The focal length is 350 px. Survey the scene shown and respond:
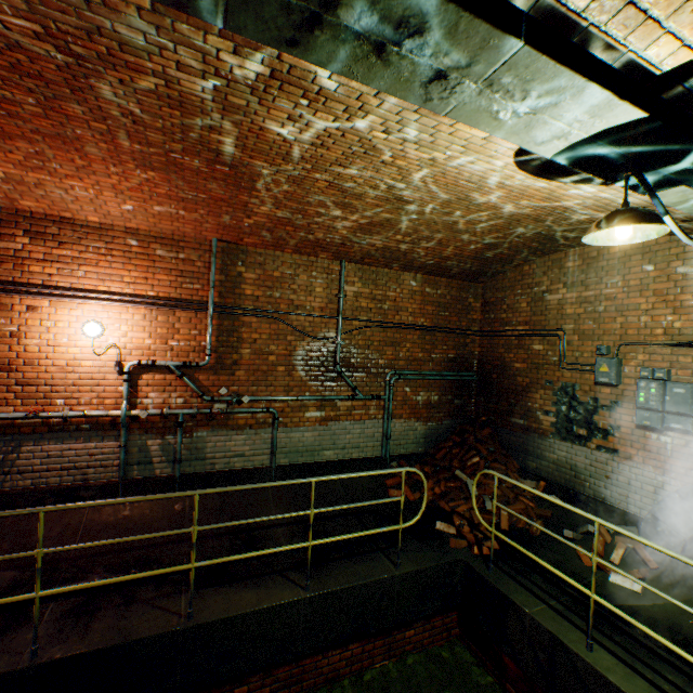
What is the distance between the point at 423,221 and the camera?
16.7ft

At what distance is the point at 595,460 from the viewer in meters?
5.50

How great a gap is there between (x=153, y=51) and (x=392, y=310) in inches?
214

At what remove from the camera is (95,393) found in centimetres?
503

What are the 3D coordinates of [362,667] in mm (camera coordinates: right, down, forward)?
(198, 4046, 4367)

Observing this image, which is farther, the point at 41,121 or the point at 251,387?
the point at 251,387

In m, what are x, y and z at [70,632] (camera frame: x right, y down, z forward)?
(-2.63, 2.73, 3.31)

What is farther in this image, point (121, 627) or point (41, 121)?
point (121, 627)

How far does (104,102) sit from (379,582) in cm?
571

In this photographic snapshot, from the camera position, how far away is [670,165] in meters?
2.45

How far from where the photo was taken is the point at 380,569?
4.52 meters

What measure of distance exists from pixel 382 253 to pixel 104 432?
5.27 meters

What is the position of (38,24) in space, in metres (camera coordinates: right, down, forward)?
(-1.78, -1.86, 2.00)

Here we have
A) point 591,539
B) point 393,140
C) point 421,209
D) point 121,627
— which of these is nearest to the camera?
point 393,140

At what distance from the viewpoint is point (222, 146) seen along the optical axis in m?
3.41

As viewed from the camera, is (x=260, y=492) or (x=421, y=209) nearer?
(x=421, y=209)

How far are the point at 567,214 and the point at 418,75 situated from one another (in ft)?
11.9

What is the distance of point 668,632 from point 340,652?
11.6 ft

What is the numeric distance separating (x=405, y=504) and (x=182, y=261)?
18.1 ft

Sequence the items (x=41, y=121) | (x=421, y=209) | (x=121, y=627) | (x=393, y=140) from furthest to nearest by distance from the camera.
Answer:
(x=421, y=209), (x=121, y=627), (x=41, y=121), (x=393, y=140)

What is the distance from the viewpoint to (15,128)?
3285mm

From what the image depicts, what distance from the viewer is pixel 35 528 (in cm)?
444

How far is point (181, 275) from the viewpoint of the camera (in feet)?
17.8
